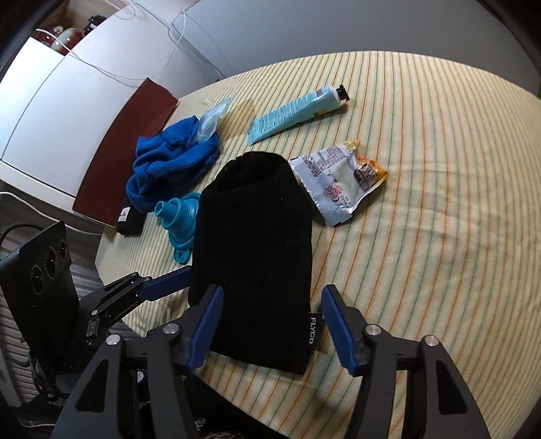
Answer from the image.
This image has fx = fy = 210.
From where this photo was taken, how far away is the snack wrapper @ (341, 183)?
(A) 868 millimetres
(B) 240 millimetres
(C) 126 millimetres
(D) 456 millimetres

(C) 126 millimetres

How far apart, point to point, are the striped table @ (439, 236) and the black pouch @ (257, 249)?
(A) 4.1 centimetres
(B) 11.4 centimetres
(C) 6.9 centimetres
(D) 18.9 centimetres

(B) 11.4 centimetres

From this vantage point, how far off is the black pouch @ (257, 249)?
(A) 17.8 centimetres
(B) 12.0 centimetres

(B) 12.0 centimetres

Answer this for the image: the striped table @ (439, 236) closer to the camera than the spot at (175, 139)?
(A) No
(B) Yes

(B) Yes

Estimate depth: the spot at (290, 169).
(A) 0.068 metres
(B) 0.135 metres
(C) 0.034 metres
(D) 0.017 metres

(B) 0.135 metres

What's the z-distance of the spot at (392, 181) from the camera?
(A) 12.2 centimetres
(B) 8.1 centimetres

(A) 12.2 centimetres

